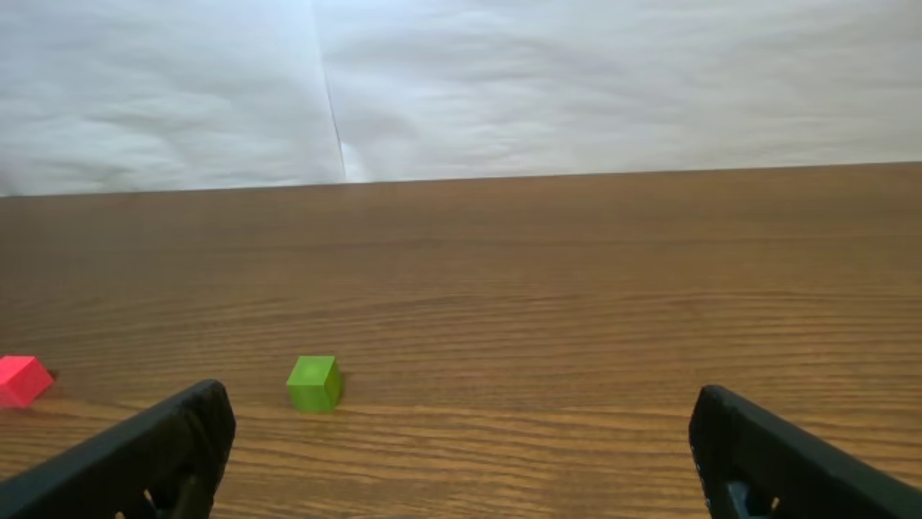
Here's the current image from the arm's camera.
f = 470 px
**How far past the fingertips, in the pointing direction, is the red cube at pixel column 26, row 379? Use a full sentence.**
The fingertips would draw even with the red cube at pixel column 26, row 379 after a forward move of 15.0 centimetres.

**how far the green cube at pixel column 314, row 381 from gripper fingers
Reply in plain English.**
Straight-line range from the fingertips to the green cube at pixel column 314, row 381: 23.7 centimetres.

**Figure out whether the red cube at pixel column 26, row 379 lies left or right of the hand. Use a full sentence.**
With the gripper as reference, the red cube at pixel column 26, row 379 sits to the left.

